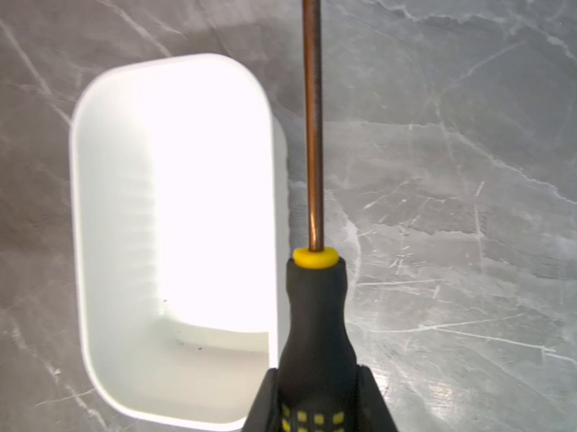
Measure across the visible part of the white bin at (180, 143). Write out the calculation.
Physical size ≈ 24.5 cm
Opposite edges: (175, 57), (185, 426)
Apparent size = sqrt((185 - 175)^2 + (426 - 57)^2) = 369 px
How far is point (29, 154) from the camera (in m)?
0.297
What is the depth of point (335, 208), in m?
0.231
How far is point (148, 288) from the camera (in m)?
0.257
